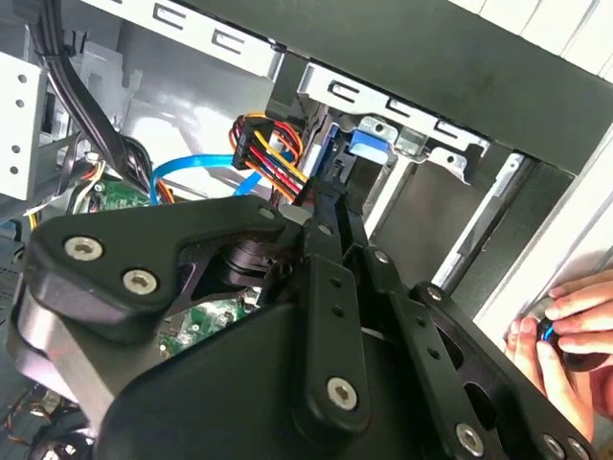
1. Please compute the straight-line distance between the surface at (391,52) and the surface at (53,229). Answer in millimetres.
~123 millimetres
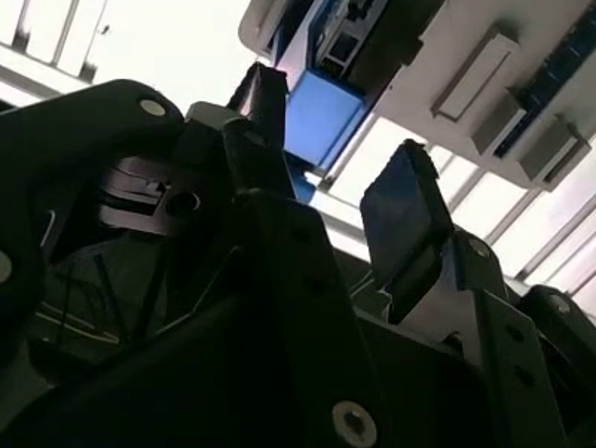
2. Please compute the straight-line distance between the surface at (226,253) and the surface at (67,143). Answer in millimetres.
~29 millimetres
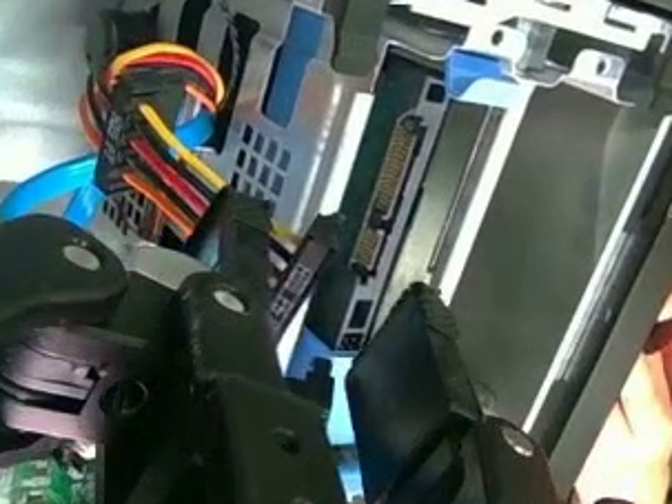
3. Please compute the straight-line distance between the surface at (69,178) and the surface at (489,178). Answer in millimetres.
~100 millimetres
